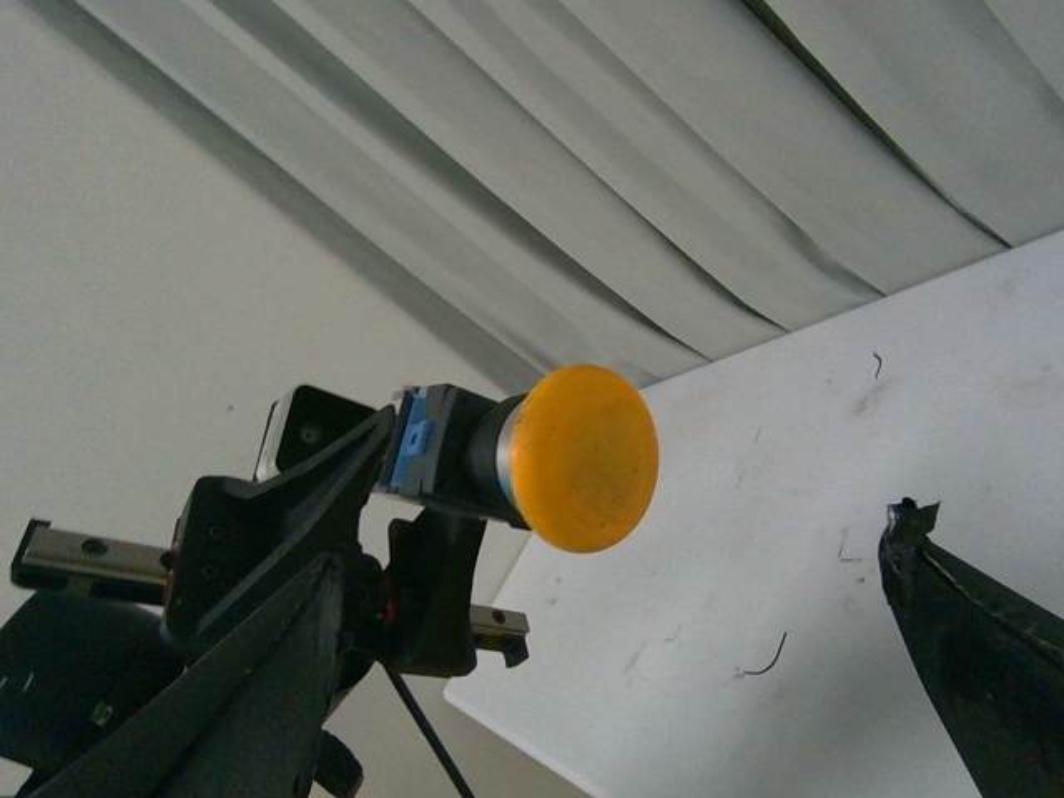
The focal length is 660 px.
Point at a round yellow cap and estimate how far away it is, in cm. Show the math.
Position in the image: (582, 439)
Edge pixels: (583, 364), (583, 551)
Apparent size = 551 - 364 = 187 px
Real size ≈ 3.6 cm
Depth = focal length × real size / apparent size = 660 × 3.6 / 187 = 12.7 cm
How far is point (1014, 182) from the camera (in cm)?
45.0
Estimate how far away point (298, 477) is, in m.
0.196
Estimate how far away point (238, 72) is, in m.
0.754
